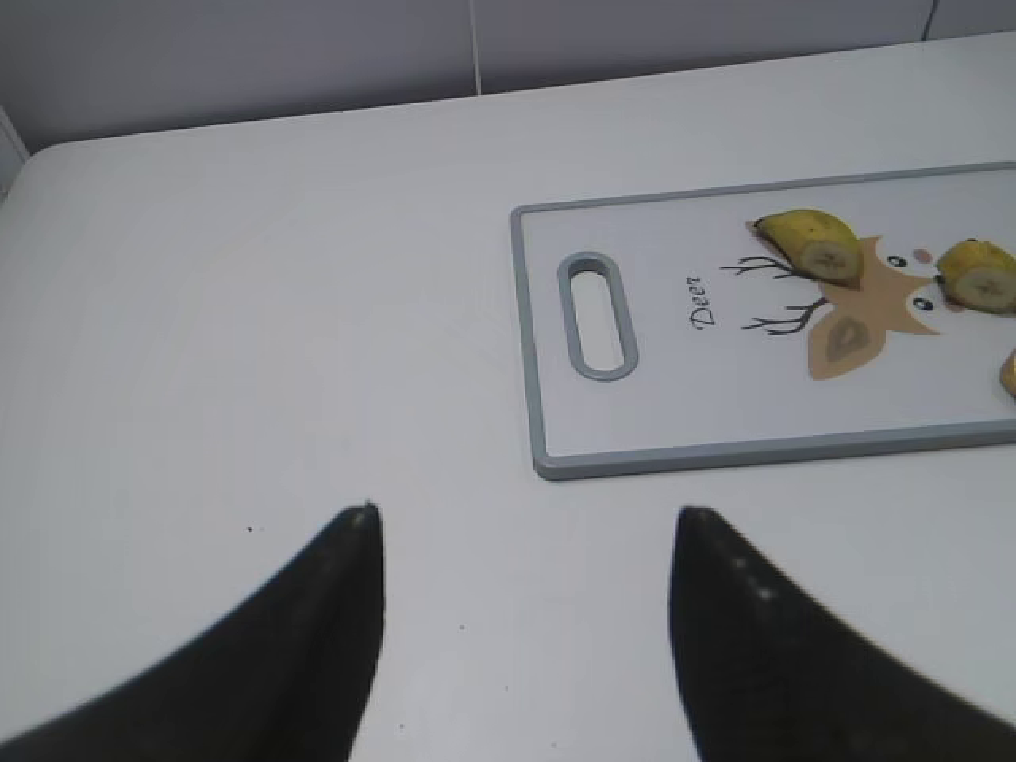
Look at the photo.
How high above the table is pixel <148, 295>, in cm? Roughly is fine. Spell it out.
zero centimetres

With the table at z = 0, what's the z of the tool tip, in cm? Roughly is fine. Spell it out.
twenty-four centimetres

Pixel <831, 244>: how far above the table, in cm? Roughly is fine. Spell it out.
three centimetres

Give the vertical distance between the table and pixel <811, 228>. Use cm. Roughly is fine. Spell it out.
three centimetres

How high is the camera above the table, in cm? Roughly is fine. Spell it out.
thirty-five centimetres

